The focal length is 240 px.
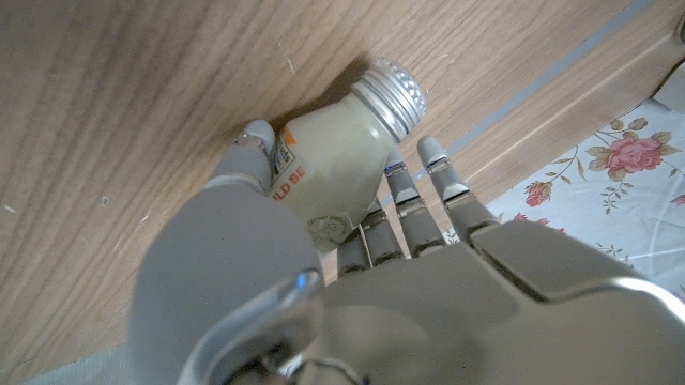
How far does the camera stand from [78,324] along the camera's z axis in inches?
8.52

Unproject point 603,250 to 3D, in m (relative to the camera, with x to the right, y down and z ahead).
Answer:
(0.395, 0.071, 0.354)

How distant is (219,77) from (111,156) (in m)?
0.07

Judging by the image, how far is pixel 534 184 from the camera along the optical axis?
428 millimetres

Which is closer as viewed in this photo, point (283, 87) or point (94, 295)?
point (283, 87)

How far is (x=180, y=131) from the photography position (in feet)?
0.41

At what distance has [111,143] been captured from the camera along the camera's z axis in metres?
0.12

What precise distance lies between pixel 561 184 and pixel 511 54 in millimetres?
351

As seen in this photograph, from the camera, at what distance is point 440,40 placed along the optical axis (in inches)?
5.72

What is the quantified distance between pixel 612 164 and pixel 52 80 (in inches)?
24.19

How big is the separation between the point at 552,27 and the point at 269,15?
20.5 cm

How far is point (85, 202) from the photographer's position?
13.3 cm

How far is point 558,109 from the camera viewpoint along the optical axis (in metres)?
0.28

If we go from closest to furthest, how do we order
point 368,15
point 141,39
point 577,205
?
point 141,39 → point 368,15 → point 577,205

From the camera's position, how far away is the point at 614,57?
241 mm

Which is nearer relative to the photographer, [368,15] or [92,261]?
[368,15]

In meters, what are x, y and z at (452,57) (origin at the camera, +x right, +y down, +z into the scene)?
(0.076, -0.086, 0.158)
